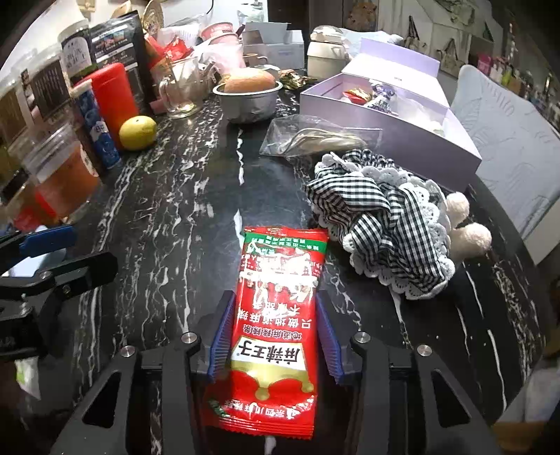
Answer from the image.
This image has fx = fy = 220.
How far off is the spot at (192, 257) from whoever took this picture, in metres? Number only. 0.150
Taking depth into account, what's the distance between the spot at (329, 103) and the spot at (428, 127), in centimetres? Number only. 20.4
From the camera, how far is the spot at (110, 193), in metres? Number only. 0.206
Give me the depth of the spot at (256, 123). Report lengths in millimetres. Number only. 276
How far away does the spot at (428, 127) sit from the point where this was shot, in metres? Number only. 0.253
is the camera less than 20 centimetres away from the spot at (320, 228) Yes
